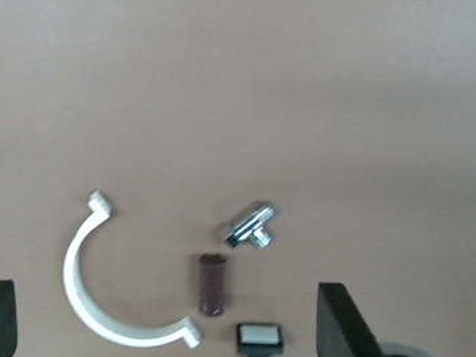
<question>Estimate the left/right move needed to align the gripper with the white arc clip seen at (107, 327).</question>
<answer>Around 9.0 cm to the left.</answer>
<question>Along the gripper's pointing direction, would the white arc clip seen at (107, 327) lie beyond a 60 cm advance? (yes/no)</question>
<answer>no</answer>
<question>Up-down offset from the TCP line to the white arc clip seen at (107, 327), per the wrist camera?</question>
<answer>Looks like 20.3 cm down.</answer>
